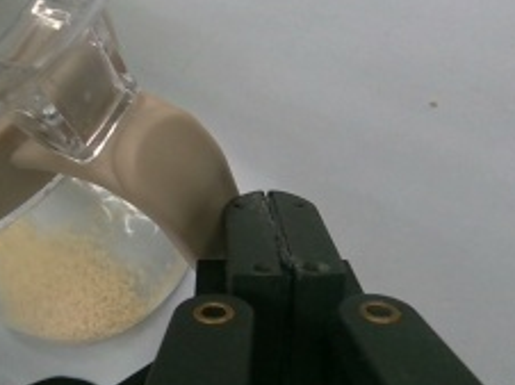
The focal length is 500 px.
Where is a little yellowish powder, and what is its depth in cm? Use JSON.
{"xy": [69, 288], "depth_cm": 16.6}
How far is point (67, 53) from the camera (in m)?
0.074
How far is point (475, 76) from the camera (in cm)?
17.2
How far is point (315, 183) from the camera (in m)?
0.166
